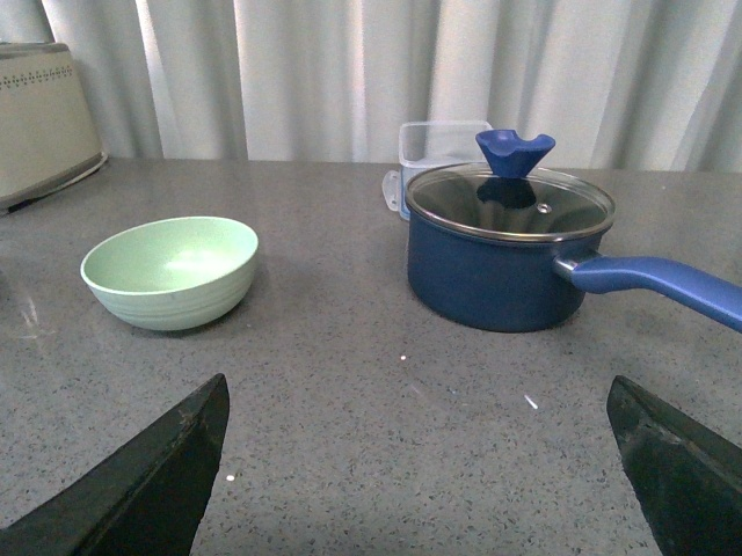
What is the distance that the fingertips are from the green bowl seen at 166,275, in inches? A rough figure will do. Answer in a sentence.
The distance separating the green bowl seen at 166,275 from the fingertips is 15 in.
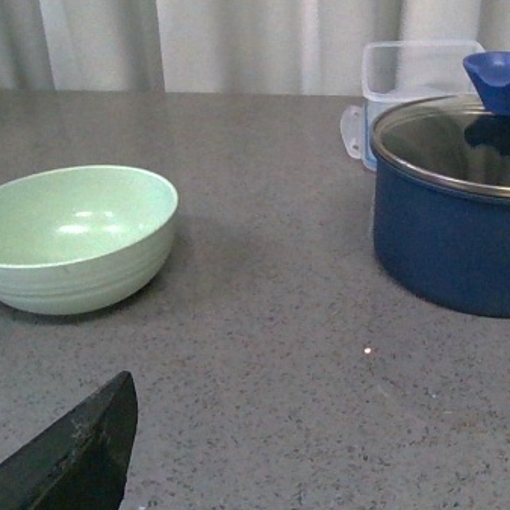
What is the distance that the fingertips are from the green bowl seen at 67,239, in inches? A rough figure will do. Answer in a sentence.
The distance separating the green bowl seen at 67,239 from the fingertips is 15 in.
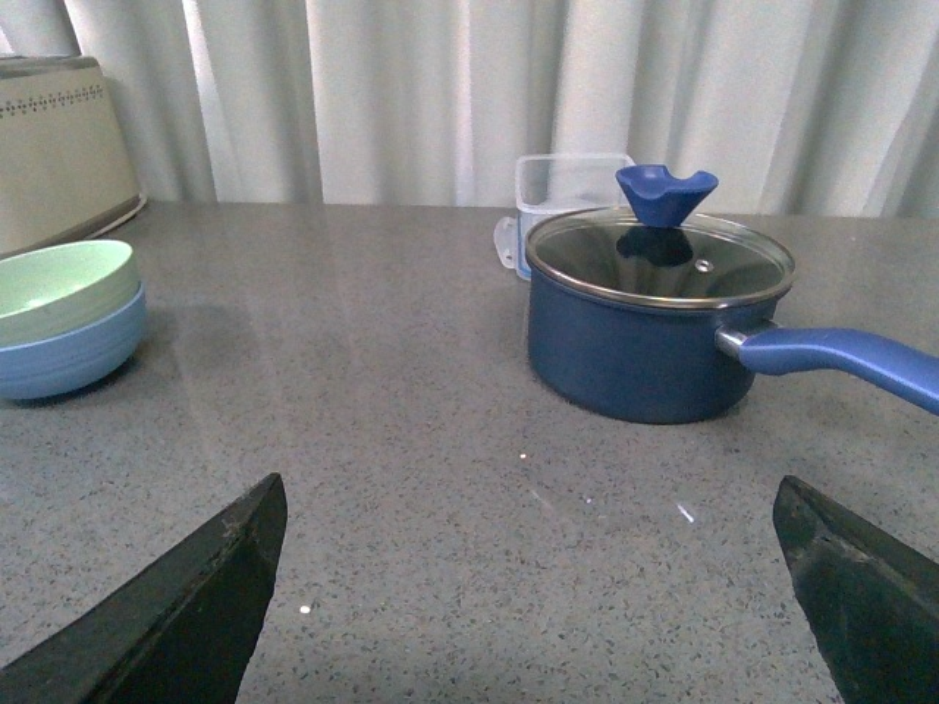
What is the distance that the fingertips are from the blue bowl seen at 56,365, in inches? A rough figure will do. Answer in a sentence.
The distance separating the blue bowl seen at 56,365 from the fingertips is 15 in.
